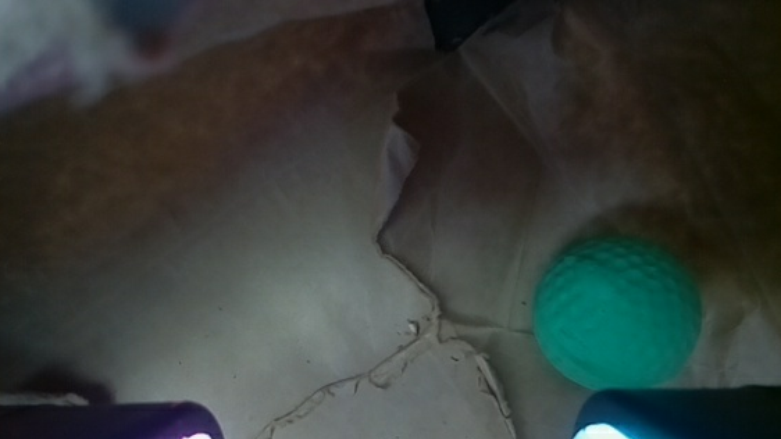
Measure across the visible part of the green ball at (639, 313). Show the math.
Real span ≈ 3.8 cm
Edges: (534, 313), (701, 313)
Span in pixels = 701 - 534 = 167 px
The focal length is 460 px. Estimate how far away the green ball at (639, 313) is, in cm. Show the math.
Distance = focal length × real span / span in pixels = 460 × 3.8 / 167 = 10.5 cm
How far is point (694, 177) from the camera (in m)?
0.111
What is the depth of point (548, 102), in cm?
12.3
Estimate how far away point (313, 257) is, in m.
0.137
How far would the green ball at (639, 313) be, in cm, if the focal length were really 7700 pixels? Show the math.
Distance = focal length × real span / span in pixels = 7700 × 3.8 / 167 = 175.2 cm
